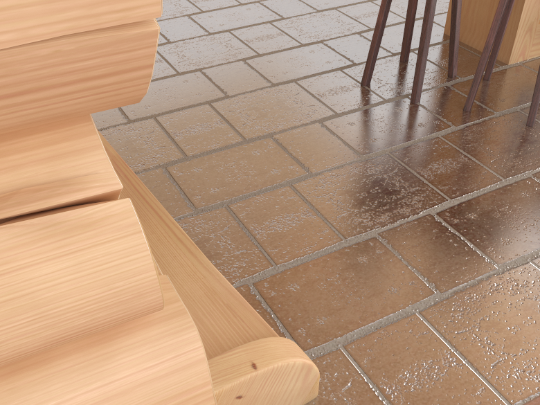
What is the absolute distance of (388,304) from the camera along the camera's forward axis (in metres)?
2.06

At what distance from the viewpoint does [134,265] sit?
718 millimetres

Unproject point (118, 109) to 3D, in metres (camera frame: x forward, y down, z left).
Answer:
(3.12, -0.48, 0.77)

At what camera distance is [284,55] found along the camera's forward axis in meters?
3.64

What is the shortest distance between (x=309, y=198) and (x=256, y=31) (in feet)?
5.89

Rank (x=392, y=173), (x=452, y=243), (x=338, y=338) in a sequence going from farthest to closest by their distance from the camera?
1. (x=392, y=173)
2. (x=452, y=243)
3. (x=338, y=338)

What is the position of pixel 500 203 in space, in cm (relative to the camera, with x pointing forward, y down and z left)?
(251, 1, -93)

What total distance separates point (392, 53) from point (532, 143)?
1113 millimetres

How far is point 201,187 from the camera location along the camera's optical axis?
2.58m

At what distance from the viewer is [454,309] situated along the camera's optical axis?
80.7 inches

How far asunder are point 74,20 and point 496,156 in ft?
8.44

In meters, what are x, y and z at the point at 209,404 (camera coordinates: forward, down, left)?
(0.88, 0.29, 0.09)

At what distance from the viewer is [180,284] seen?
6.07 feet

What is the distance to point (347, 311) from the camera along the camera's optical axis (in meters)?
2.04

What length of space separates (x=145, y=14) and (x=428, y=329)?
1674 millimetres

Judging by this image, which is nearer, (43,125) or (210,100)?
(43,125)

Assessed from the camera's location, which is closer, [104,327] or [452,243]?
[104,327]

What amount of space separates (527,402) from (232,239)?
1119mm

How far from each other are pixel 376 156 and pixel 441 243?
24.3 inches

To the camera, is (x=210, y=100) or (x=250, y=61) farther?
(x=250, y=61)

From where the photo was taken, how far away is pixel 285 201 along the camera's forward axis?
98.8 inches

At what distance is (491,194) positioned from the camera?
2.56m

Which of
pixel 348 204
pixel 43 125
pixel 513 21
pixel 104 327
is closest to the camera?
pixel 43 125
